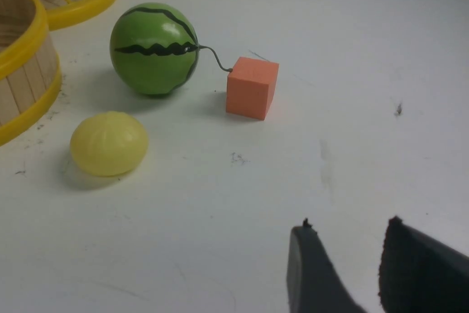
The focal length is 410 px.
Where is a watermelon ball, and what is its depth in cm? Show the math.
Pixel: (154, 45)
Endpoints: (125, 12), (182, 84)
Apparent size = √((182 − 125)² + (84 − 12)²) = 92 px
True size ≈ 7.5 cm
Distance from the camera = focal length × true size ÷ apparent size = 410 × 7.5 ÷ 92 = 33.4 cm
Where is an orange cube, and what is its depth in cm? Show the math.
Pixel: (252, 76)
Endpoints: (244, 116), (256, 59)
Apparent size = √((256 − 244)² + (116 − 59)²) = 58 px
True size ≈ 4.9 cm
Distance from the camera = focal length × true size ÷ apparent size = 410 × 4.9 ÷ 58 = 34.6 cm
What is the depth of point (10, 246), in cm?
27.0
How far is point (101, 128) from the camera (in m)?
0.290
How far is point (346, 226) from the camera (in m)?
0.274
